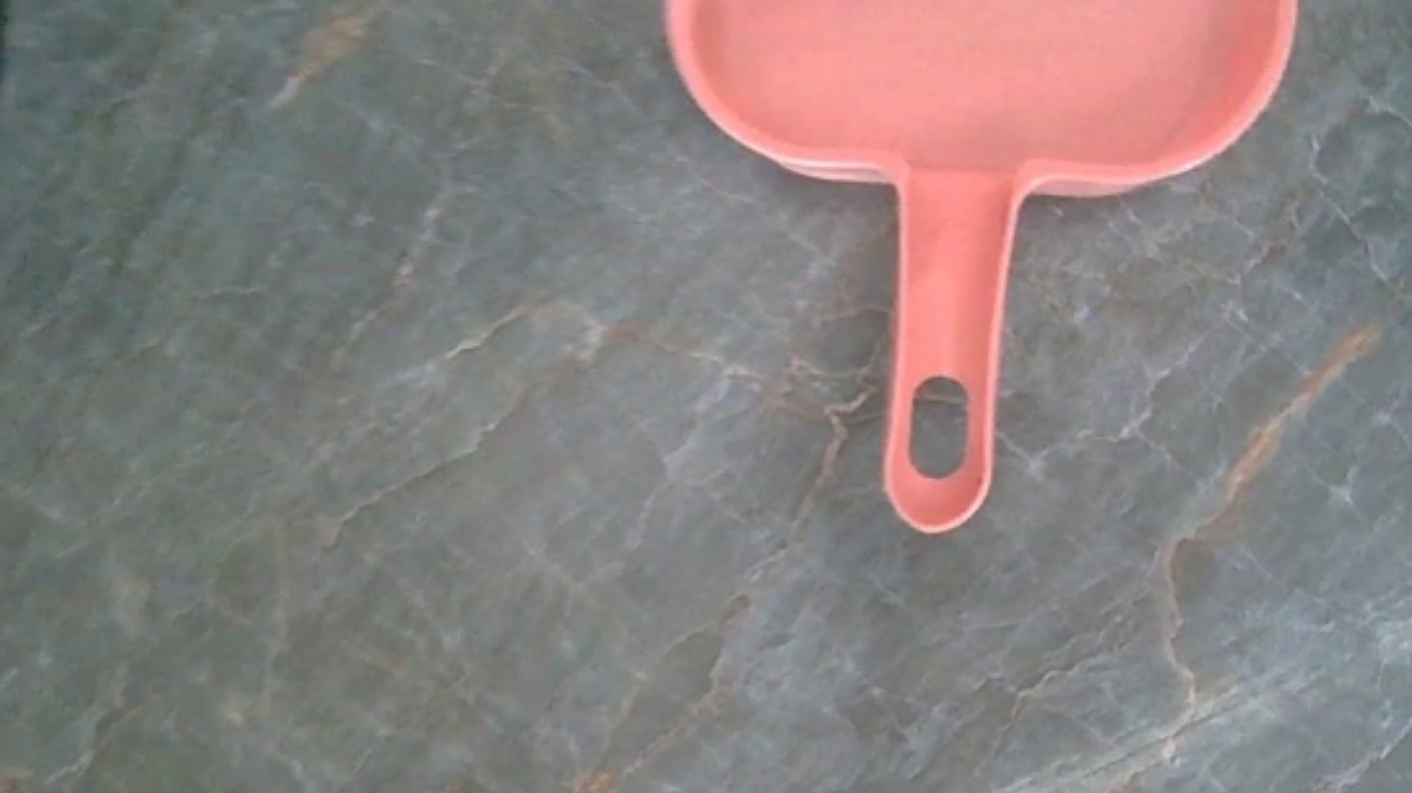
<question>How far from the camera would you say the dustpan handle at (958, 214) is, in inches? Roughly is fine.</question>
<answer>9 inches</answer>
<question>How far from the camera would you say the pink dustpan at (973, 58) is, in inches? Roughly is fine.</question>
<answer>10 inches</answer>
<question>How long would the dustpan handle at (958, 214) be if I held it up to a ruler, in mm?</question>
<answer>83 millimetres</answer>
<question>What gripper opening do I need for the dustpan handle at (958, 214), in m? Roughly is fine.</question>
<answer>0.02 metres</answer>
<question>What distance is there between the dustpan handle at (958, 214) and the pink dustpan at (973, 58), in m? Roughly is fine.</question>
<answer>0.05 metres</answer>
